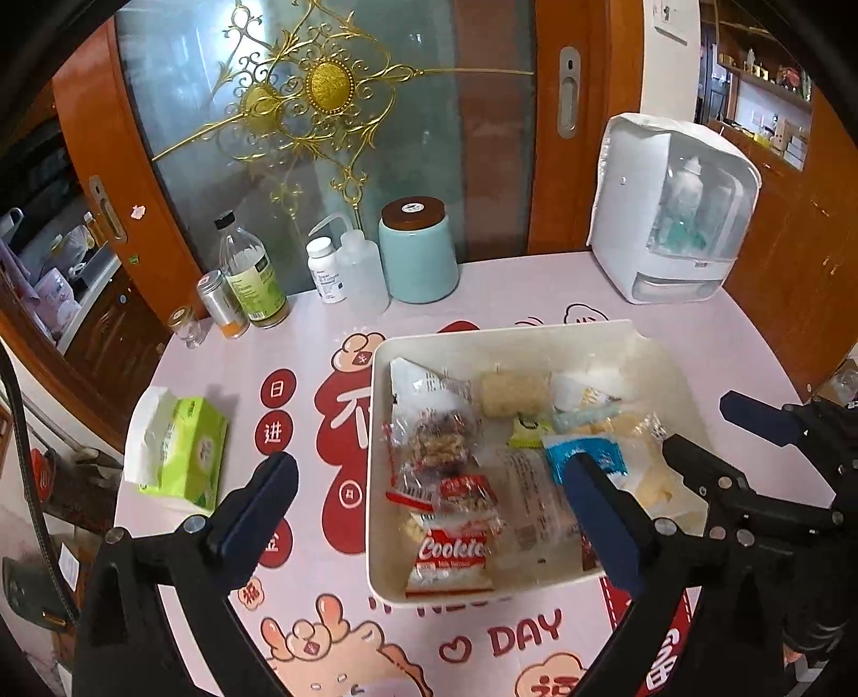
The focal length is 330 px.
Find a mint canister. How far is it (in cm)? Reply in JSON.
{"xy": [415, 241], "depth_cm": 40.6}
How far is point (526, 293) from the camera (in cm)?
48.8
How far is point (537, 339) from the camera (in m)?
0.336
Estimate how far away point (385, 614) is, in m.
0.239
